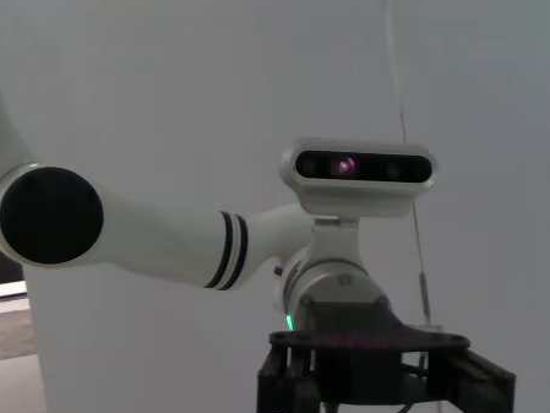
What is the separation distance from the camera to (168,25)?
756mm

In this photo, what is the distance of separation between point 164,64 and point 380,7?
0.222m

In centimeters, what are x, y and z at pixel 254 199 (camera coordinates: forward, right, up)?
(74.5, -2.1, 0.7)

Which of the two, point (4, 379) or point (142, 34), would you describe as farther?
point (4, 379)

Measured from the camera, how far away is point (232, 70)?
74.9 centimetres

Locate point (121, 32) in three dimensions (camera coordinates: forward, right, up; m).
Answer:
(0.761, -0.153, 0.175)

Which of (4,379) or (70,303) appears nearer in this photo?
(70,303)

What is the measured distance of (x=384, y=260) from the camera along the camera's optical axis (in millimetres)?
728

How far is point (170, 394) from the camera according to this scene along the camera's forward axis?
2.415 ft

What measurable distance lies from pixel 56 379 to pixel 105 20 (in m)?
0.360

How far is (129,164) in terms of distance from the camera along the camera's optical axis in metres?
0.760

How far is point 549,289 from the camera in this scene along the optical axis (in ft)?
2.352

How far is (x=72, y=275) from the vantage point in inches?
29.26

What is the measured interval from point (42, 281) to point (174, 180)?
0.528 feet

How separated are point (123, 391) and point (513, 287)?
397 mm

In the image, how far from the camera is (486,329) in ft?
2.363

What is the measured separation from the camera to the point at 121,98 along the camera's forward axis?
2.497 feet

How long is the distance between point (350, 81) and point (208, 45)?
0.147 metres

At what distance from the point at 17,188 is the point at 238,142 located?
35.6cm

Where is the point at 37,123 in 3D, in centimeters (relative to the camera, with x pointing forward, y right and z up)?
(76.9, -23.8, 8.4)

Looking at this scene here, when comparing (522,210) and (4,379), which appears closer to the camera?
(522,210)
